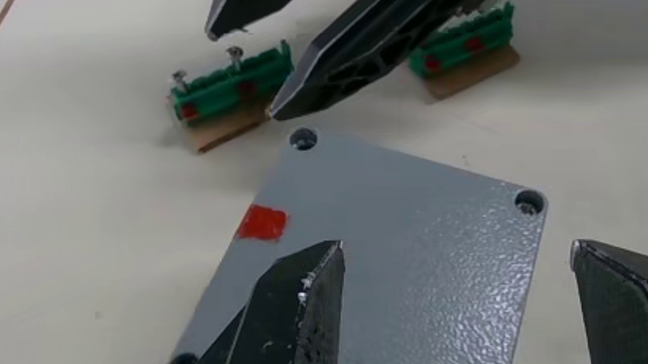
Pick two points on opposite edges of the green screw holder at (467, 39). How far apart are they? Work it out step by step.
Actual size ≈ 4.6 cm
Edge pixels: (411, 64), (510, 22)
Apparent size = √((510 - 411)² + (64 - 22)²) = 108 px
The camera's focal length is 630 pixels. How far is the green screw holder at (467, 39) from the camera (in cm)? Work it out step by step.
Depth = focal length · actual size / apparent size = 630 · 4.6 / 108 = 26.8 cm
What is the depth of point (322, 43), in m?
0.195
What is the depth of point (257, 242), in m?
0.150
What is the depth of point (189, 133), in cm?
23.3
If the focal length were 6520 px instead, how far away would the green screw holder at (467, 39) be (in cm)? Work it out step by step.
Depth = focal length · actual size / apparent size = 6520 · 4.6 / 108 = 277.7 cm
